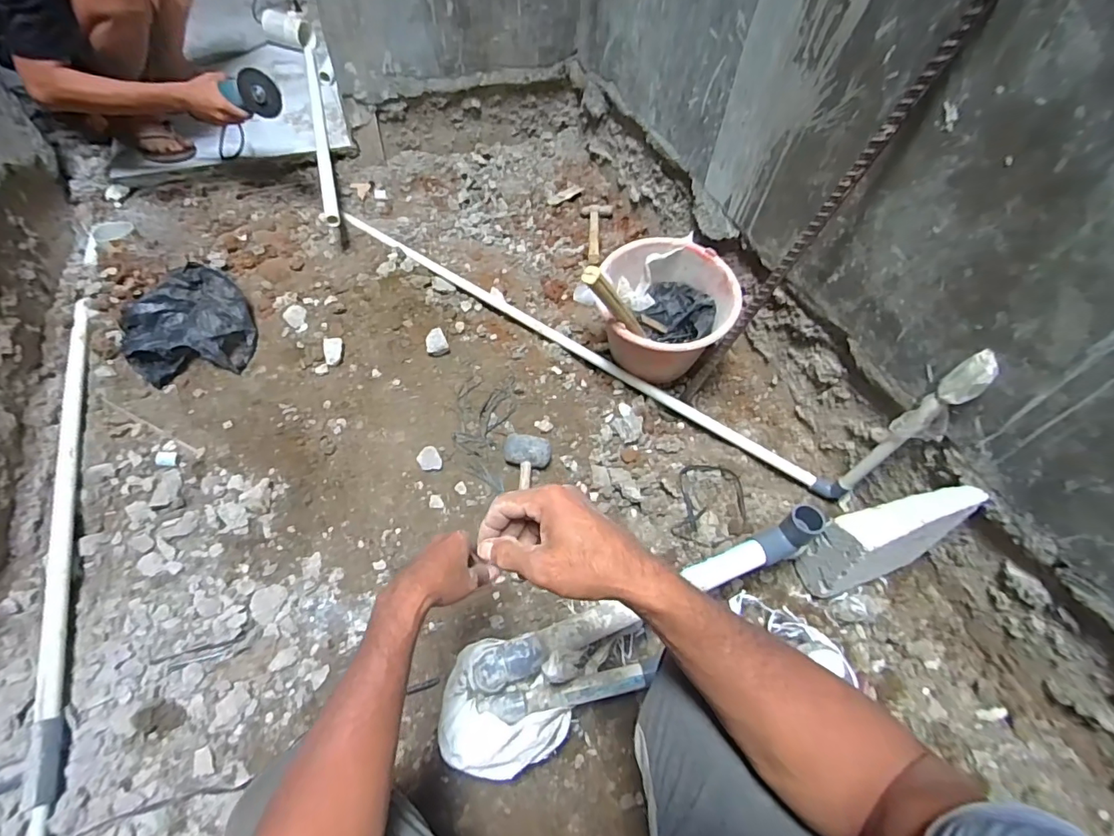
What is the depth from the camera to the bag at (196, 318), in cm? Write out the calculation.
Edges: (120, 325), (257, 326)
True span across the line of sight ≈ 28.6 cm
Span in the image = √((257 - 120)² + (326 - 325)²) = 137 px
Focal length ≈ 490 px
Distance from the camera = focal length × true span / span in the image = 490 × 28.6 / 137 = 102.3 cm
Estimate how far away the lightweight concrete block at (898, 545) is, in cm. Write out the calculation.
Edges: (797, 574), (987, 493)
True span across the line of sight ≈ 33.9 cm
Span in the image = √((987 - 797)² + (574 - 493)²) = 207 px
Distance from the camera = focal length × true span / span in the image = 490 × 33.9 / 207 = 80.2 cm
